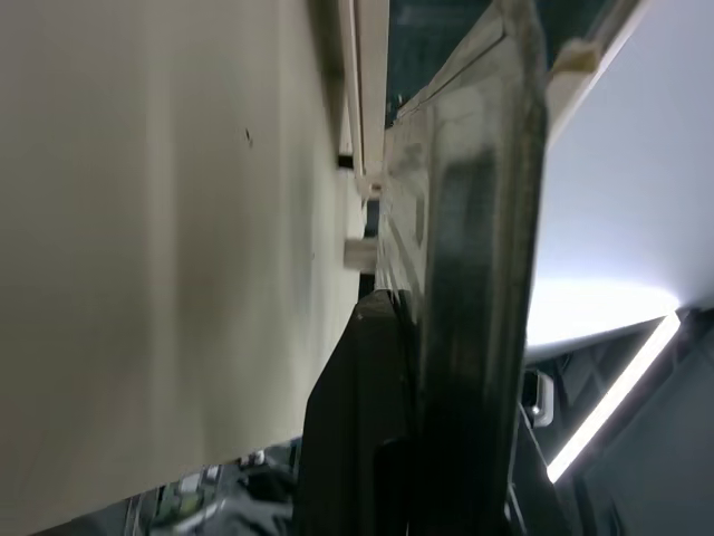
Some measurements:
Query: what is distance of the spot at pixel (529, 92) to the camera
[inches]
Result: 1.9 inches
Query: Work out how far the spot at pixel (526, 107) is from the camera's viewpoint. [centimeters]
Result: 4.8 centimeters
